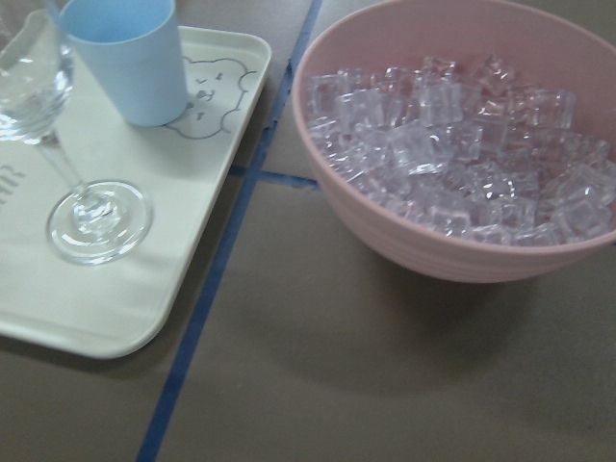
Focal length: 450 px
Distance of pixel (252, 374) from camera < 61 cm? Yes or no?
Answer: Yes
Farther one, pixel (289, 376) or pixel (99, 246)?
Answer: Pixel (99, 246)
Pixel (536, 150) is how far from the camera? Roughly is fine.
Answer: Roughly 27 cm
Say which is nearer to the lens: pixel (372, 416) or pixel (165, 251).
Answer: Pixel (372, 416)
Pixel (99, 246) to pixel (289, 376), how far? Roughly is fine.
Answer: Roughly 15 cm
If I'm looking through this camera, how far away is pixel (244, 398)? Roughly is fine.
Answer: Roughly 25 cm
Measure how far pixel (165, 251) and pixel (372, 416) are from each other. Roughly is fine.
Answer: Roughly 17 cm
